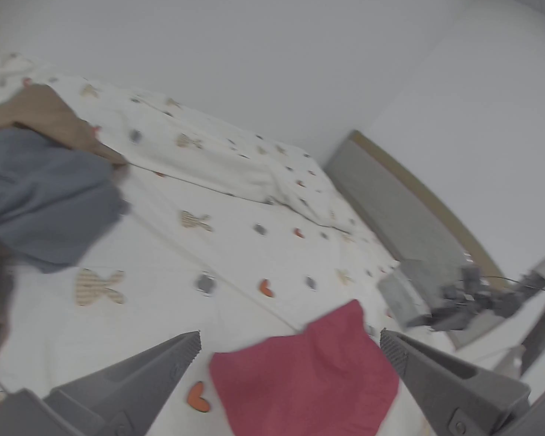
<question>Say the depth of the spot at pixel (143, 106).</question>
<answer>53 cm.</answer>
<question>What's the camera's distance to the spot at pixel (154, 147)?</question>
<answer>49 cm.</answer>
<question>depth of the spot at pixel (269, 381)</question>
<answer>19 cm.</answer>
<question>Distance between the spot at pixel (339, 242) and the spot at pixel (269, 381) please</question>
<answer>61 cm.</answer>
